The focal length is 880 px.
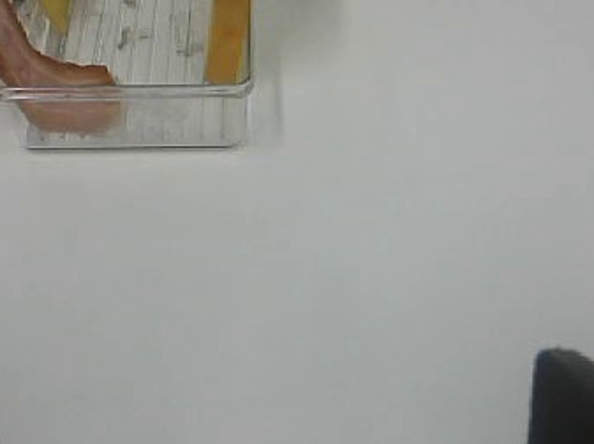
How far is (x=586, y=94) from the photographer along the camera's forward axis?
50.4 cm

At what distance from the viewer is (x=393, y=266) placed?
0.427 metres

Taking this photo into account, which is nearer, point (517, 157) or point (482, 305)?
point (482, 305)

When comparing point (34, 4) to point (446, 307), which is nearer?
point (446, 307)

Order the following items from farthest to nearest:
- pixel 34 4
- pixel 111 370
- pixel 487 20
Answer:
1. pixel 487 20
2. pixel 34 4
3. pixel 111 370

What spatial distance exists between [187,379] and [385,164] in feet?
0.523

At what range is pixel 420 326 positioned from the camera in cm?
40.6

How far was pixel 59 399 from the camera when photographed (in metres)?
0.379

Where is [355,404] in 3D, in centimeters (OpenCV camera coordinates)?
(2.5, 7.8, 38.1)

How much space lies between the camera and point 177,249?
0.430 meters

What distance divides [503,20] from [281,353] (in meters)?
0.270

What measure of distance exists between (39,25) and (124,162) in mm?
108

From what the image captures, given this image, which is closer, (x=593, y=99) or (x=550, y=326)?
(x=550, y=326)

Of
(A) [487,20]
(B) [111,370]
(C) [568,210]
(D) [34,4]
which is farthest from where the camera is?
(A) [487,20]

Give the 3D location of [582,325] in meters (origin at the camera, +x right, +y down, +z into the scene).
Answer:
(0.128, 0.046, 0.410)

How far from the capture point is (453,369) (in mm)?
394

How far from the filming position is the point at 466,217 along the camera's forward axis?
0.447 metres

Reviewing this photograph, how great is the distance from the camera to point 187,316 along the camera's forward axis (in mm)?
406

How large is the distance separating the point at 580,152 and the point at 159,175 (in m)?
0.223

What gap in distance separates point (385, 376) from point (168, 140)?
0.172 meters

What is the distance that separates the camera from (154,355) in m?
0.393

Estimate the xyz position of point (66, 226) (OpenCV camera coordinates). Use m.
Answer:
(-0.116, 0.002, 0.437)

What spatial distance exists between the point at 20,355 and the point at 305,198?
159 millimetres
